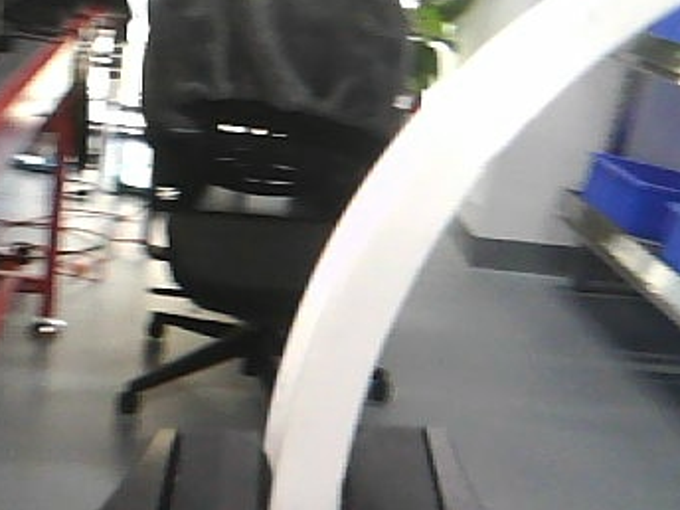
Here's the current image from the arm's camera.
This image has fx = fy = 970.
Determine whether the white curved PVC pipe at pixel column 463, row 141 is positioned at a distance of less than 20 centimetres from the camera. Yes.
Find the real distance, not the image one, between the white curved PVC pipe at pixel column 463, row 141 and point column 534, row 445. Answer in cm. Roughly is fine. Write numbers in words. Two hundred twenty-five centimetres.
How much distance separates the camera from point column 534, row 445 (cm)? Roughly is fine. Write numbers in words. Two hundred twenty-six centimetres.
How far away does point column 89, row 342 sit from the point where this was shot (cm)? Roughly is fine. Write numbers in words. Two hundred thirty-six centimetres.
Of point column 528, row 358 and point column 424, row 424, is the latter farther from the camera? No.
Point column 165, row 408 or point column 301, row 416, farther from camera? Point column 165, row 408.
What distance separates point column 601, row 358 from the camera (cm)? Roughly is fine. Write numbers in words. Two hundred seventy-four centimetres.
